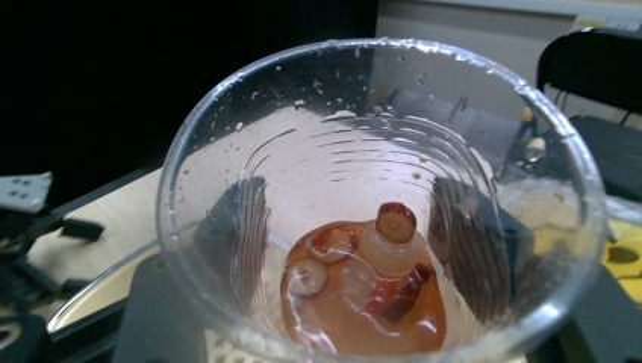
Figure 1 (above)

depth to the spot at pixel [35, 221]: 33.7 cm
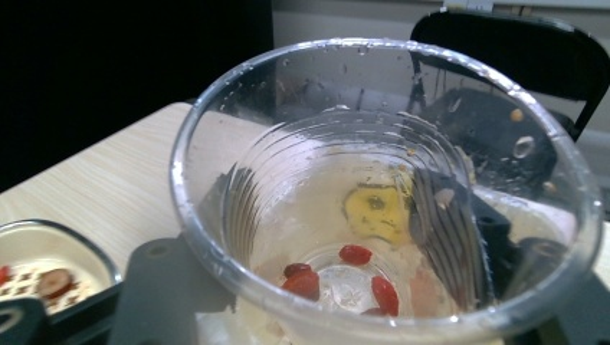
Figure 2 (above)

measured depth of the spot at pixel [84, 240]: 20.8 cm
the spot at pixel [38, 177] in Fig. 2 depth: 48.6 cm
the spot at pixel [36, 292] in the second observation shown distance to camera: 19.9 cm
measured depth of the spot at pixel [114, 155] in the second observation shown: 52.2 cm
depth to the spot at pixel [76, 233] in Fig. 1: 39.7 cm
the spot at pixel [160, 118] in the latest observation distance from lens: 62.0 cm
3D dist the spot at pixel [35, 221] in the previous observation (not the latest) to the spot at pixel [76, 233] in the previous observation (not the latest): 6.4 cm
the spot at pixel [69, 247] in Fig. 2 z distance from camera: 21.1 cm
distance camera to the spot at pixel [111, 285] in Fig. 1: 21.4 cm
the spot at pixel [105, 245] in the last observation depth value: 37.4 cm
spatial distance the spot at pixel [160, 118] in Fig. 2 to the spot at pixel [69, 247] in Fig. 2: 45.7 cm
